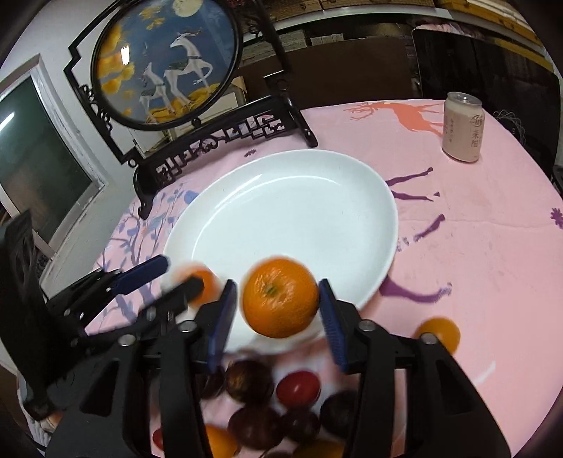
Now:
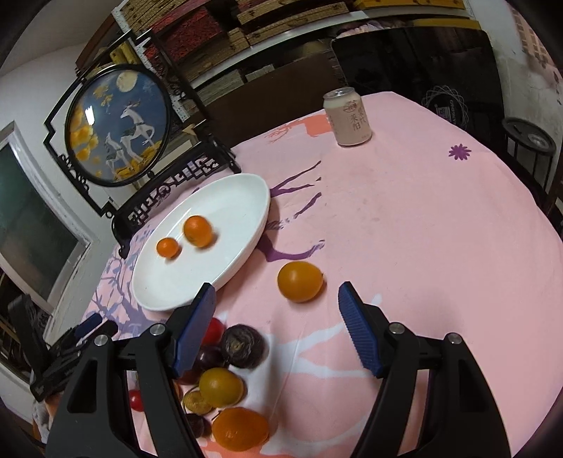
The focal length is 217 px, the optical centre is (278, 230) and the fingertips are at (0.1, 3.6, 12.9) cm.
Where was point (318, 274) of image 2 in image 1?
[460, 337]
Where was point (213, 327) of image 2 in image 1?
[308, 386]
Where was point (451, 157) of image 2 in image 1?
[552, 219]
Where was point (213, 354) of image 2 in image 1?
[312, 423]
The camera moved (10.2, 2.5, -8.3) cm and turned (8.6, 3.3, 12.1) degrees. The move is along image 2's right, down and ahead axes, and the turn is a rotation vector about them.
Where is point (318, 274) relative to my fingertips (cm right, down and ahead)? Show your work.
In image 1: (460, 337)
Lens distortion: too large to triangulate
Depth by eye ≈ 17.5 cm
Right of the camera = (x − centre x) × depth / focal length = (318 − 278) × 17.5 / 217 = 3.2 cm
Down from the camera = (y − centre y) × depth / focal length = (274 − 230) × 17.5 / 217 = 3.5 cm
From the fingertips = (right, down, depth) − fingertips = (3.2, 3.5, 17.5) − (0.1, 3.6, 12.9) = (3.1, -0.1, 4.6) cm
Between the fingers? no
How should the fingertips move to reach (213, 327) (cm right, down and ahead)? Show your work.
In image 1: (308, 386)
Lens distortion: too large to triangulate
Depth by eye ≈ 18.4 cm
Right of the camera ≈ -6.2 cm
Down from the camera ≈ 9.2 cm
From the fingertips = (right, down, depth) − fingertips = (-6.2, 9.2, 18.4) − (0.1, 3.6, 12.9) = (-6.3, 5.6, 5.5) cm
Between the fingers? no
